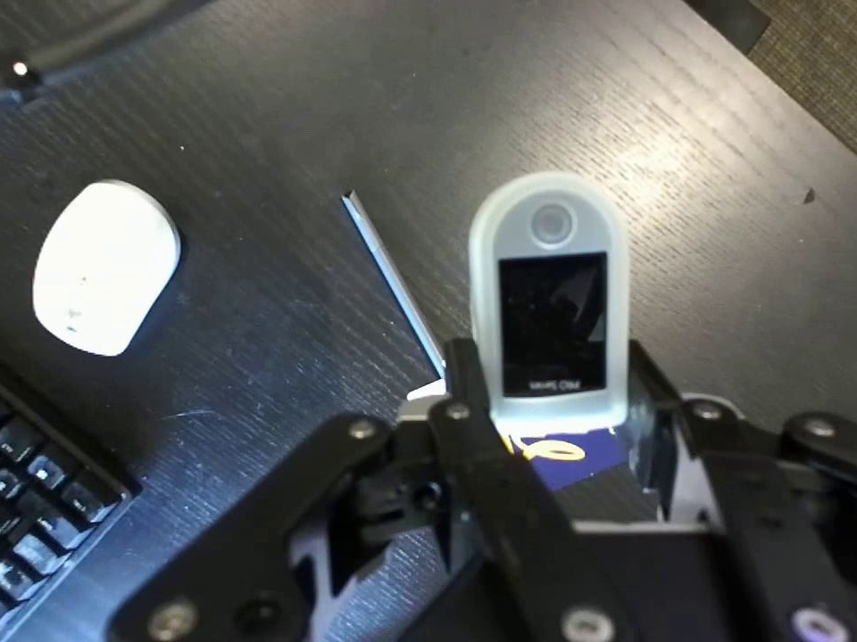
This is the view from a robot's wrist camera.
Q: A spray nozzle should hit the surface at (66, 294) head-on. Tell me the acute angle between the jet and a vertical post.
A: 11°
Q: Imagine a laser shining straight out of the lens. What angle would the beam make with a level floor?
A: 83°
